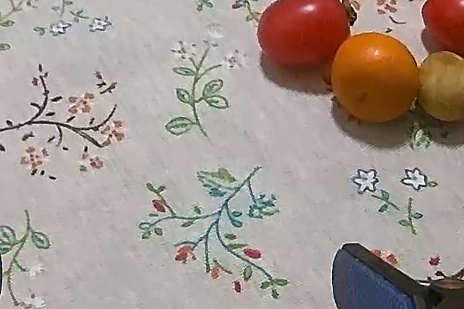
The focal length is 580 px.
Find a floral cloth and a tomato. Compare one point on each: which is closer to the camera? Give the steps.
Floral cloth: at (28, 63), depth ≈ 24.0 cm
Tomato: at (303, 28), depth ≈ 20.3 cm
Depths: 20.3 < 24.0
Closer to the camera: tomato
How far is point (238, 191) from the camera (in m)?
0.20
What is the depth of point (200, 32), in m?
0.24
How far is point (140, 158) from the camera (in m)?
0.21
